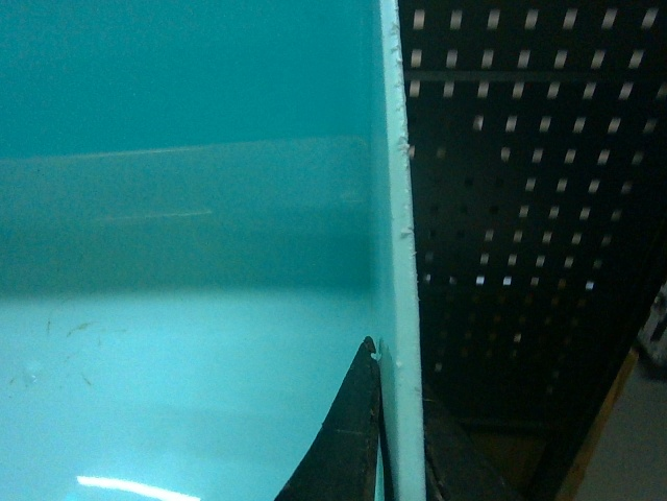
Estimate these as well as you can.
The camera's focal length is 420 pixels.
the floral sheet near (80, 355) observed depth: Floral sheet not found.
